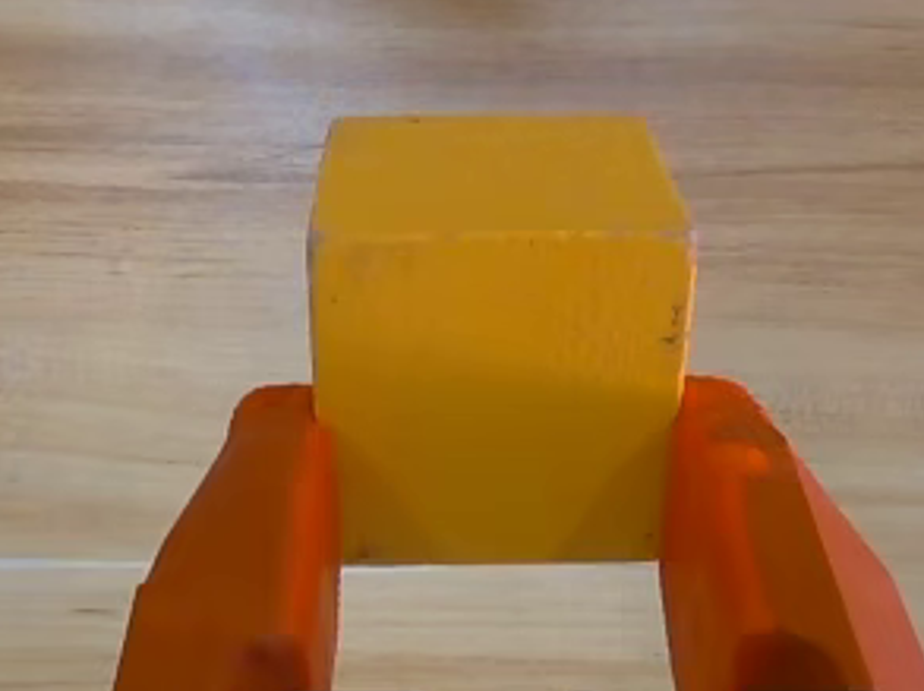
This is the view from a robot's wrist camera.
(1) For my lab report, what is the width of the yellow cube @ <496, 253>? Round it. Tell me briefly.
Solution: The yellow cube @ <496, 253> measures 4 centimeters across.
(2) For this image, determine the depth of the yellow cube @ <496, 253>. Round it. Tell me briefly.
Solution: Looking through the camera, the yellow cube @ <496, 253> is about 13 centimeters away.
